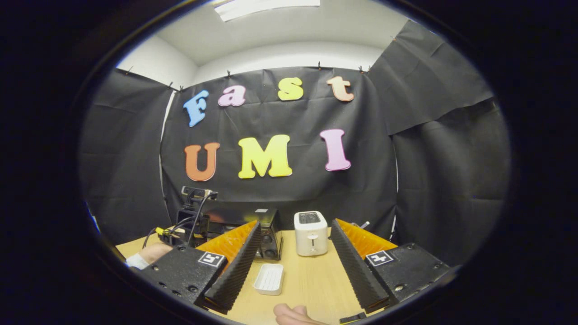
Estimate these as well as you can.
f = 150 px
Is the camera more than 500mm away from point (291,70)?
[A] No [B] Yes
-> B
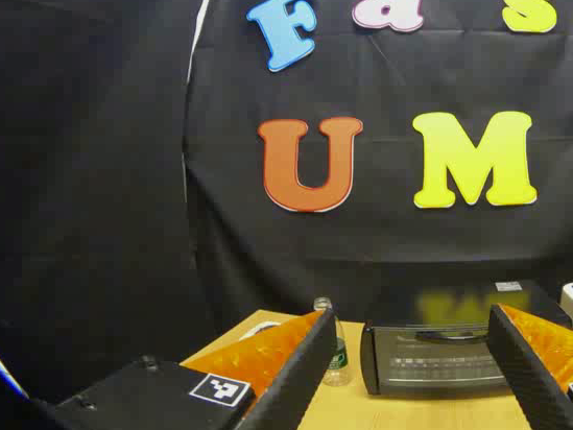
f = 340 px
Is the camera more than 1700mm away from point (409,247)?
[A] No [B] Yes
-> A
